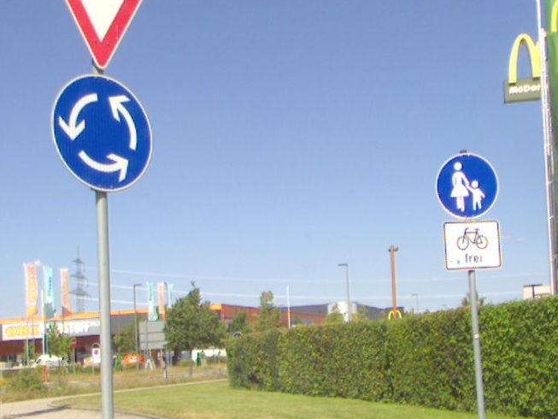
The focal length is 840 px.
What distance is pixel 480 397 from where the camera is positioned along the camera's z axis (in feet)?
43.1

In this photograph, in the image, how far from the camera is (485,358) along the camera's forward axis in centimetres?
1288

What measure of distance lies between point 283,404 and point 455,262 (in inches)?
371

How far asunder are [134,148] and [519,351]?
29.4ft

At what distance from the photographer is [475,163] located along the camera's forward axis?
807cm

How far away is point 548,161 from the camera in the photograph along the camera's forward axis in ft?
75.5

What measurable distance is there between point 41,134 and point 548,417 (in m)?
9.35

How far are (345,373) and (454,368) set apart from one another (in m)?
4.22

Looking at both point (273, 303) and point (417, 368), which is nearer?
point (417, 368)

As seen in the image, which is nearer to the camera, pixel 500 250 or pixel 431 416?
pixel 500 250

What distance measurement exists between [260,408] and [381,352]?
258 centimetres

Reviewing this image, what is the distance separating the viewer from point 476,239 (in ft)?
26.2

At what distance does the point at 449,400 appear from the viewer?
13.8 metres

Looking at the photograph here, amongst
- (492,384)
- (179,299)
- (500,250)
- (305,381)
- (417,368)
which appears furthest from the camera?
(179,299)

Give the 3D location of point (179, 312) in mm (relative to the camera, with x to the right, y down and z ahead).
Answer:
(-5365, 5338, 44849)

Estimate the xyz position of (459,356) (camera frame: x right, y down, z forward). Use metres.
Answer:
(2.92, 2.29, 13.59)

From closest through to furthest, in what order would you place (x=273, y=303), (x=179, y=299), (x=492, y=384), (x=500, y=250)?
(x=500, y=250)
(x=492, y=384)
(x=179, y=299)
(x=273, y=303)

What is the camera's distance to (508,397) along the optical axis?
40.5ft

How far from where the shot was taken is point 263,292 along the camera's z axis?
5669 centimetres

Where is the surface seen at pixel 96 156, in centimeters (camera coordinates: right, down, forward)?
(-95, -26, 438)

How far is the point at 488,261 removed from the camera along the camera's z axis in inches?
315

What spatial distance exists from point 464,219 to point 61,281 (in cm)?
7223

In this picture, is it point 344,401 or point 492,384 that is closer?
point 492,384
